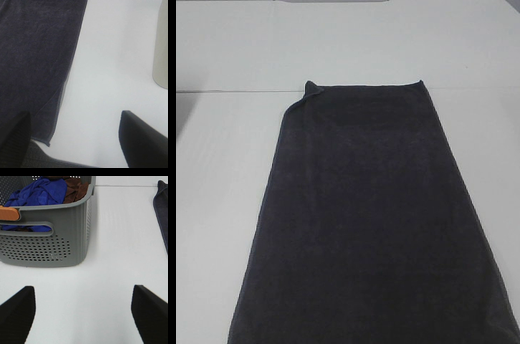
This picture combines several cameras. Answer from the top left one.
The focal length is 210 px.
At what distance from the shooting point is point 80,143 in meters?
0.345

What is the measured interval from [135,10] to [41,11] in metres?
0.235

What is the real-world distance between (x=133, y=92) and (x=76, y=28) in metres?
0.202

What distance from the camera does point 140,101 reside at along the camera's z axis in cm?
39.4

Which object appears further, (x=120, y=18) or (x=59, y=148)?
(x=120, y=18)

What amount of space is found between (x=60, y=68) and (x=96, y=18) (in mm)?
180

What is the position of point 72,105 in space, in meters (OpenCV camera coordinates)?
(-0.020, 0.039, 0.383)

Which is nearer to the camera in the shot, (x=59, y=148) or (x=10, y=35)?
(x=59, y=148)

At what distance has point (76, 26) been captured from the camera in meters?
0.495

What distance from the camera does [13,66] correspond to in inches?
16.46

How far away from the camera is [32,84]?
1.303ft

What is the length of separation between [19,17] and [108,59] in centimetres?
23.6

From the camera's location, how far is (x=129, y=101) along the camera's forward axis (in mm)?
392

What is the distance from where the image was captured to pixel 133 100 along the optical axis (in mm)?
395

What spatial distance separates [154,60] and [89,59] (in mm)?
131

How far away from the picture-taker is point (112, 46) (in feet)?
1.540

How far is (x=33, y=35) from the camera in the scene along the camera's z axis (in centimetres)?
46.9

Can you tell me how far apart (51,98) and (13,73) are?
0.311 feet

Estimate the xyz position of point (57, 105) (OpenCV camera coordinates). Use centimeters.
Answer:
(-4.7, 4.0, 37.9)

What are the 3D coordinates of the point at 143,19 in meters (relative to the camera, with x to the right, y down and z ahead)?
(0.143, -0.155, 0.522)
